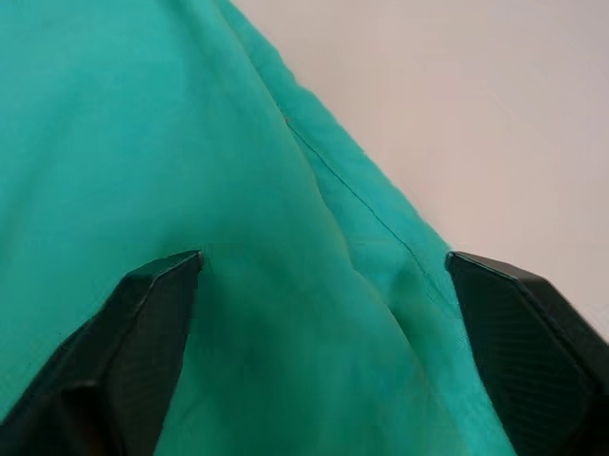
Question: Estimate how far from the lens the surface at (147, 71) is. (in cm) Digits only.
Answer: 12.0

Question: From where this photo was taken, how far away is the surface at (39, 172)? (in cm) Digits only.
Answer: 10.5

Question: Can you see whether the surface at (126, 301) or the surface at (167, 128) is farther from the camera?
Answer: surface at (167, 128)

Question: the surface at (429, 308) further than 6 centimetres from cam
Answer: Yes

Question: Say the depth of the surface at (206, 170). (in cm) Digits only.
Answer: 11.1

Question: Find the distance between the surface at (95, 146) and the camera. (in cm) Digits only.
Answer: 11.1

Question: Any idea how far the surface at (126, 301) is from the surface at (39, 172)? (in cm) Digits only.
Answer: 6.5

